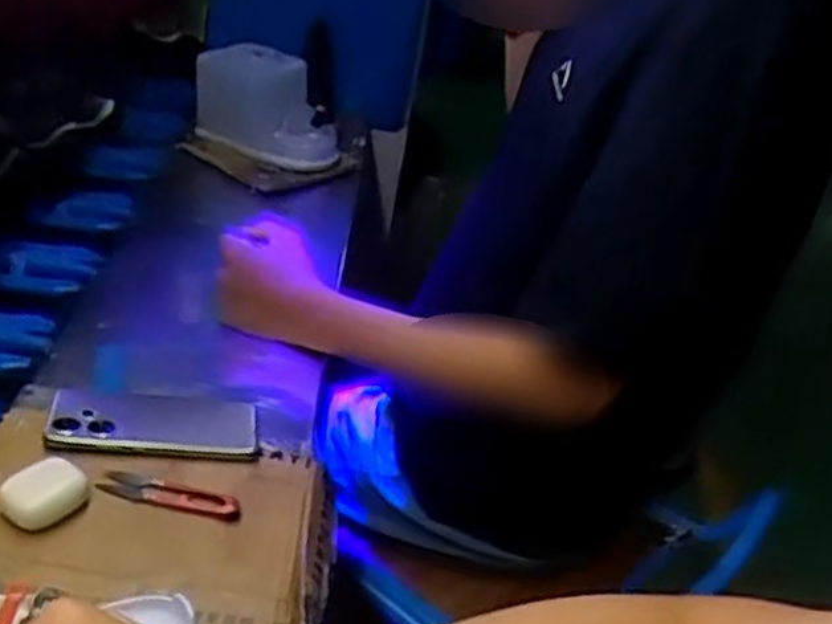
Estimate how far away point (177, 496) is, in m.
0.666
